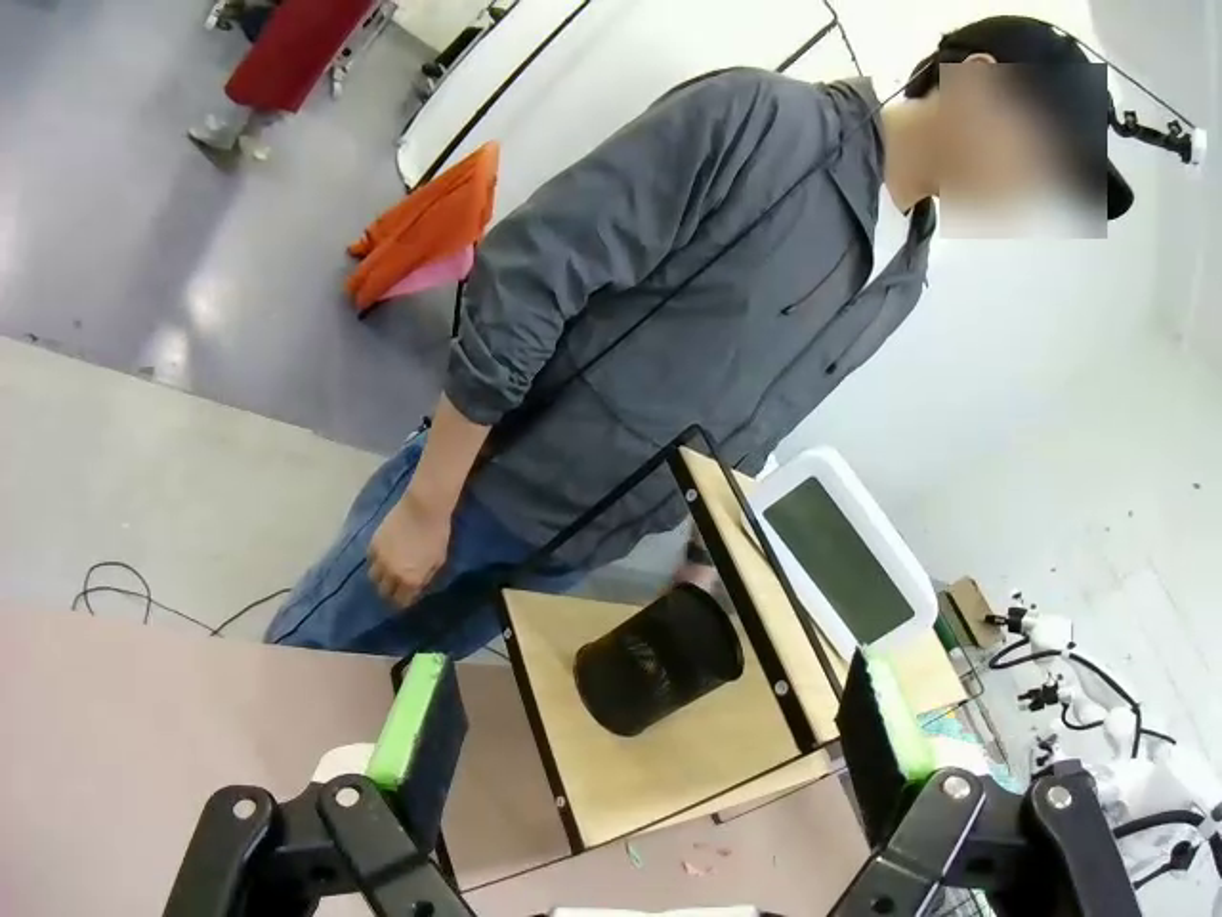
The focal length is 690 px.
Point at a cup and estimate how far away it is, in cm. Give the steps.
Location: (659, 660)
Opposite edges: (632, 618), (682, 708)
Apparent size = sqrt((682 - 632)^2 + (708 - 618)^2) = 103 px
Physical size ≈ 7.6 cm
Distance = focal length * physical size / apparent size = 690 * 7.6 / 103 = 50.9 cm
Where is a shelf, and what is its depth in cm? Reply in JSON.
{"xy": [659, 772], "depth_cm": 49.6}
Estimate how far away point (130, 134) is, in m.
1.898
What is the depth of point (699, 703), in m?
0.593
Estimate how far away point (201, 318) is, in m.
1.794
